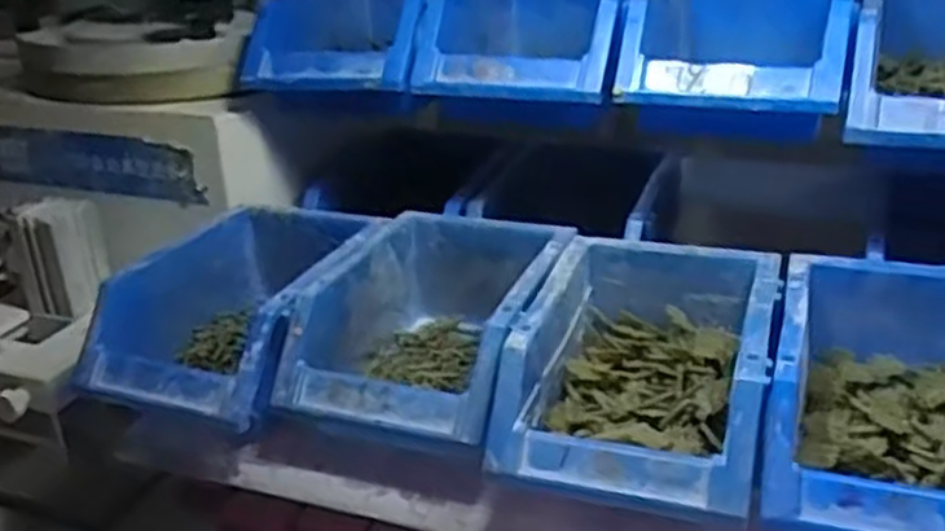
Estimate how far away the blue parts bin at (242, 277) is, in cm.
57.8
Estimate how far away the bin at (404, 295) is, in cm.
55.8
